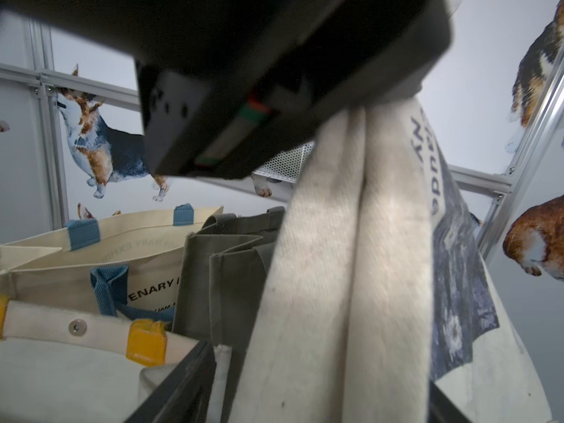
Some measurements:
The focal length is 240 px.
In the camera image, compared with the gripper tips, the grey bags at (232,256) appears higher.
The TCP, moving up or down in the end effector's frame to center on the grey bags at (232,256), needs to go 7.6 centimeters down.
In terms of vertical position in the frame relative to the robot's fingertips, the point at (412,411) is further down.
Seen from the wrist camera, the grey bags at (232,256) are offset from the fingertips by 7.8 centimeters to the left.
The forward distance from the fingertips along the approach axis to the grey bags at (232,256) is 16.4 centimeters.
